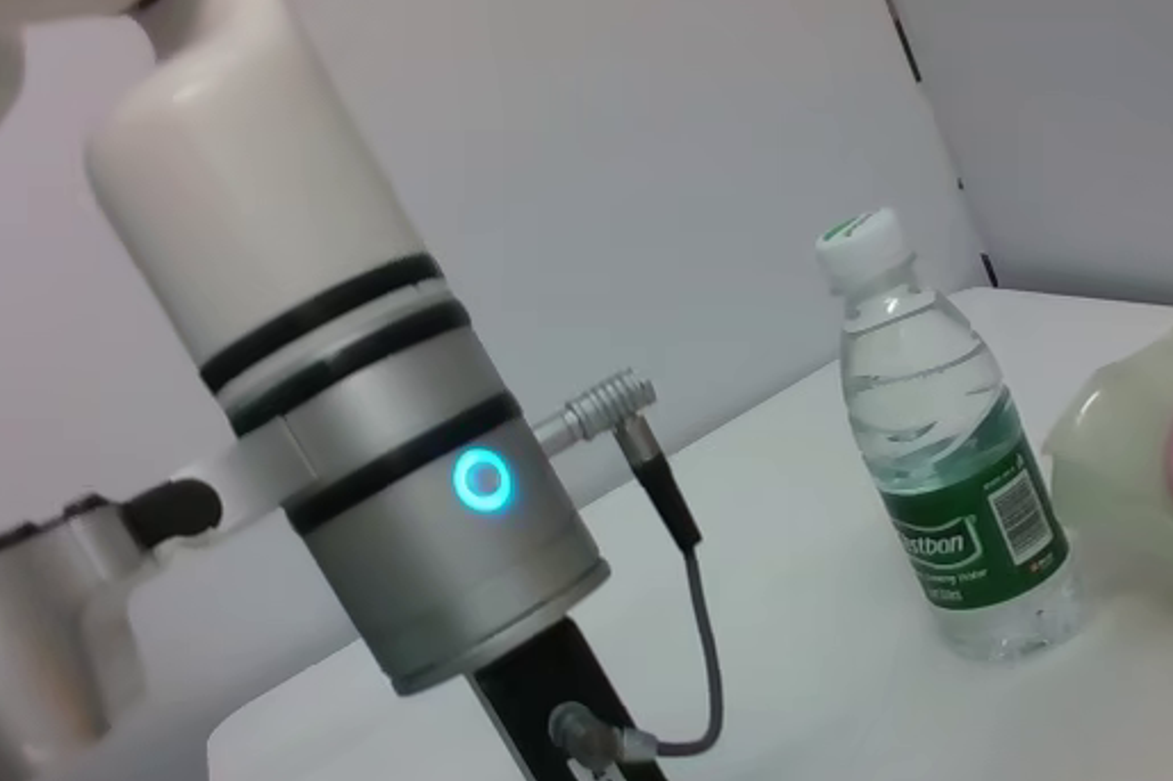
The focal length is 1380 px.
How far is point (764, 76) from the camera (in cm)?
90.4
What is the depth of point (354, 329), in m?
0.313
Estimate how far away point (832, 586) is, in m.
0.668
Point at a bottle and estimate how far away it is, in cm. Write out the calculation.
Position in the image: (934, 415)
Endpoints: (856, 220), (1025, 652)
Apparent size = √((1025 − 856)² + (652 − 220)²) = 464 px
Real size ≈ 18.0 cm
Distance = focal length × real size ÷ apparent size = 1380 × 18.0 ÷ 464 = 53.5 cm
